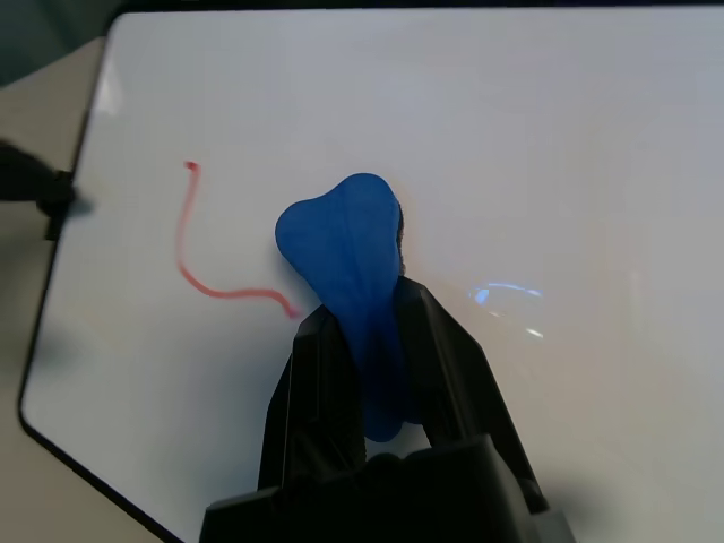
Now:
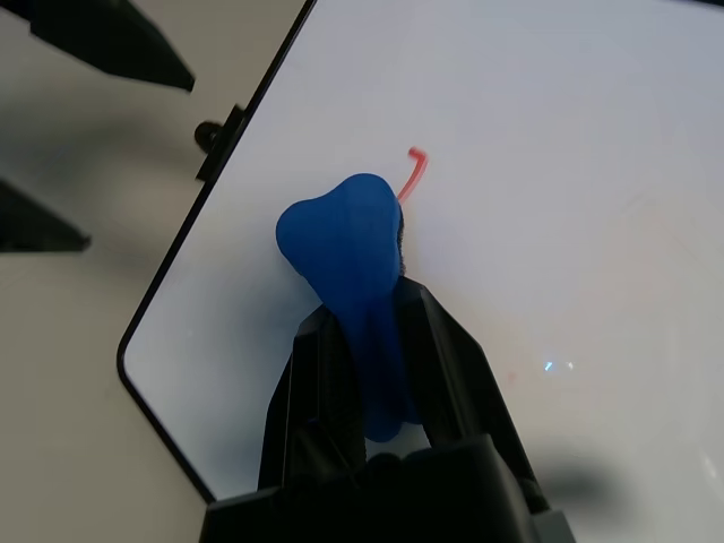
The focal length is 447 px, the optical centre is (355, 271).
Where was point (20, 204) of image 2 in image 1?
out of view
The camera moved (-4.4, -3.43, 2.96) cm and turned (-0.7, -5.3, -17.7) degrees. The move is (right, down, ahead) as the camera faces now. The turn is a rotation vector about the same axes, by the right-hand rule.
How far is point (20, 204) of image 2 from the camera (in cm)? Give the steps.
Match in image 1: out of view, so can't triangulate
Depth ≈ 9.6 cm
